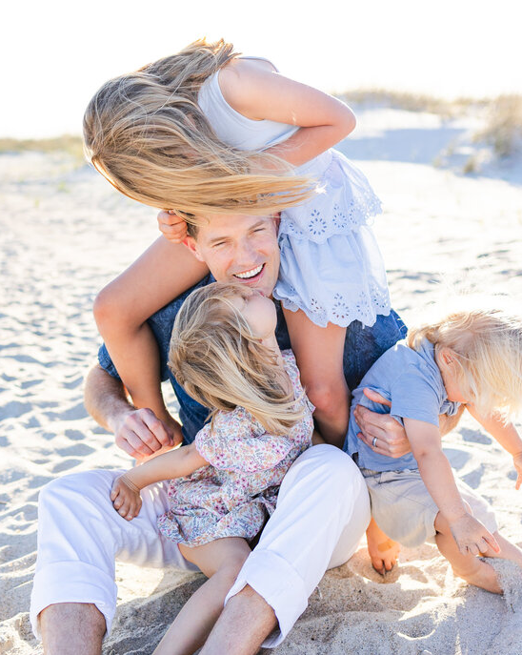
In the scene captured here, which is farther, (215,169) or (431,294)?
(431,294)

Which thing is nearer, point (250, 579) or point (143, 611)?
point (250, 579)

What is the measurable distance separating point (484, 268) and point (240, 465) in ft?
13.3

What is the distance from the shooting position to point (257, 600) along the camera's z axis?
191cm

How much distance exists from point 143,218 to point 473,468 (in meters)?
8.49

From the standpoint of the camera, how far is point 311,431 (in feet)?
7.87

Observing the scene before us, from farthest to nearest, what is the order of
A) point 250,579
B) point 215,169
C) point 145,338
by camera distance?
1. point 145,338
2. point 215,169
3. point 250,579

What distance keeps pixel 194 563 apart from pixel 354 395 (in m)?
0.73

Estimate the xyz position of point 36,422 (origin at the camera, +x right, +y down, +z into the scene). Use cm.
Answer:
(-115, 49, 417)

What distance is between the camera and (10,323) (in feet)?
20.4

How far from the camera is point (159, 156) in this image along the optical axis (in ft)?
7.63

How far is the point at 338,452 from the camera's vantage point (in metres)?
2.19

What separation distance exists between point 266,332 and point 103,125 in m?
0.77

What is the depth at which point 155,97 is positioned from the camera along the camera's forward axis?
2355mm

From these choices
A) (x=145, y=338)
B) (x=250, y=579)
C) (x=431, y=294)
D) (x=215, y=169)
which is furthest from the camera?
(x=431, y=294)

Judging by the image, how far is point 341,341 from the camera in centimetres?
253

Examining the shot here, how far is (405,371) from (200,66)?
3.56ft

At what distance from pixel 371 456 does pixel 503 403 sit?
42 cm

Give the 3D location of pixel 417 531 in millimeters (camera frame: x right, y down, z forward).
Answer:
(445, 580, 2330)

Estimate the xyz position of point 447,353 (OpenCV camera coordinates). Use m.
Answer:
(0.55, 0.08, 2.46)

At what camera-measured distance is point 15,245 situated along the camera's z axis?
10.0 m

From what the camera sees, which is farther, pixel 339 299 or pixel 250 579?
pixel 339 299

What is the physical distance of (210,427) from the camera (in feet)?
7.43
